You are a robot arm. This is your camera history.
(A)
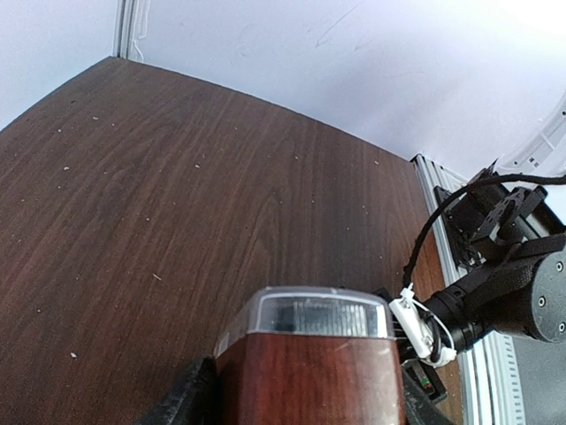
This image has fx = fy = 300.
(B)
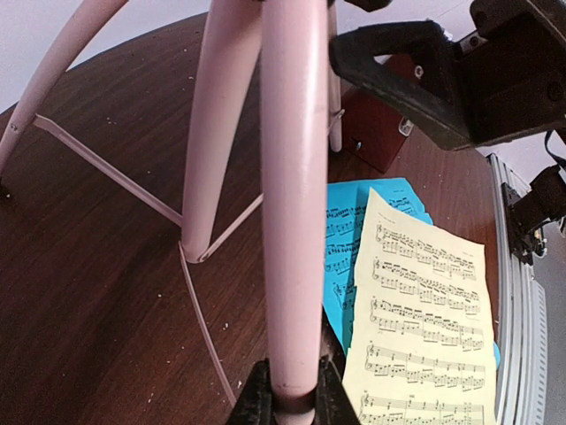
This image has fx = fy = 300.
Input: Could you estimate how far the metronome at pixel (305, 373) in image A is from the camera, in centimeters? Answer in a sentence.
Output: The z-distance from the camera to the metronome at pixel (305, 373) in image A is 5.6 cm.
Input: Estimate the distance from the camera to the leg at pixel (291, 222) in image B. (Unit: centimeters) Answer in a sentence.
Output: The camera is separated from the leg at pixel (291, 222) in image B by 5.4 cm.
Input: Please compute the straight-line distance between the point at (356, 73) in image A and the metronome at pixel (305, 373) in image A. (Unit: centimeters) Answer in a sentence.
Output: The distance of the point at (356, 73) in image A from the metronome at pixel (305, 373) in image A is about 59.7 cm.
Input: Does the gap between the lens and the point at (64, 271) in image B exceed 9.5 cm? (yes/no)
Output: yes
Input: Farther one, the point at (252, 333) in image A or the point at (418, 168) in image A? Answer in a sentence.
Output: Of the point at (252, 333) in image A and the point at (418, 168) in image A, the one sitting further away is the point at (418, 168) in image A.
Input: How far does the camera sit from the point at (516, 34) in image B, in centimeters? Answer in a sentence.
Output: By my estimate, the point at (516, 34) in image B is 9.0 cm from the camera.
